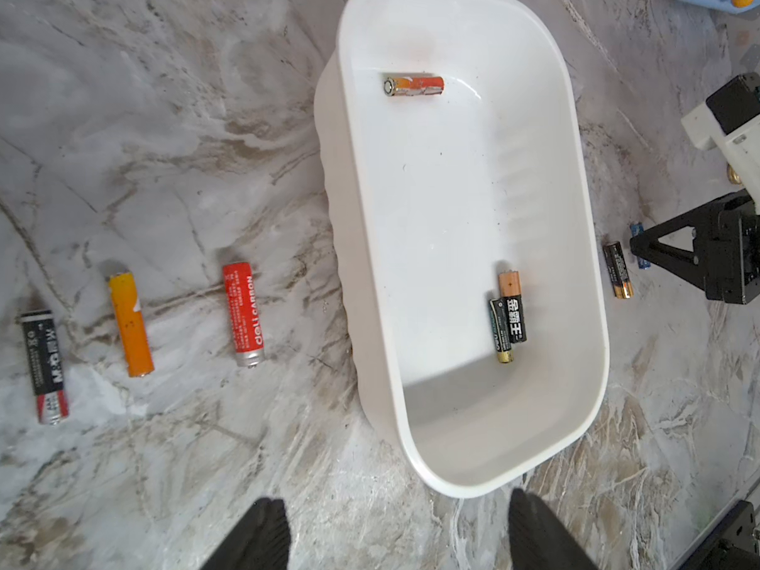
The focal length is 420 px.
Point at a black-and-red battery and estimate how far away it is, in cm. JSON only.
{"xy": [45, 364], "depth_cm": 17.0}
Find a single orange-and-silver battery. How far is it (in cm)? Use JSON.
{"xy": [412, 84], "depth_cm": 27.3}
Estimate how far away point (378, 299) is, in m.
0.190
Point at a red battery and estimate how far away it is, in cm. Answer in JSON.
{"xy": [242, 316], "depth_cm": 20.8}
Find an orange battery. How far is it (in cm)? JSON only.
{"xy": [131, 324], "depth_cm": 18.6}
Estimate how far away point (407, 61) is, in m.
0.273
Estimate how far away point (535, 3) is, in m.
0.363
